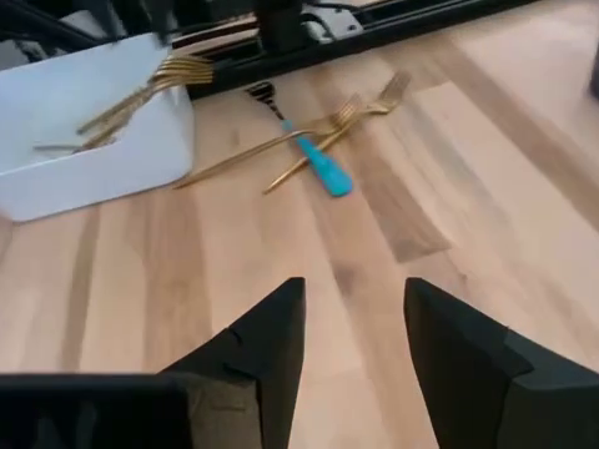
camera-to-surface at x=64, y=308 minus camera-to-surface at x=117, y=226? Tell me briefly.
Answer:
-4.7 cm.
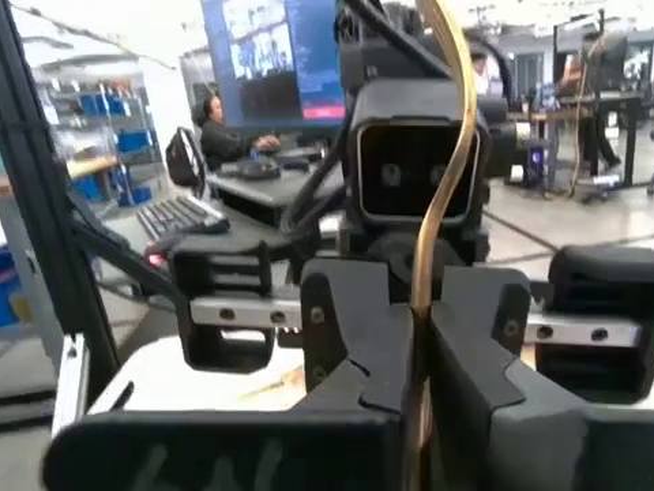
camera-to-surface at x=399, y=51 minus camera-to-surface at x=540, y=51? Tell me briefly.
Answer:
-455.7 cm.
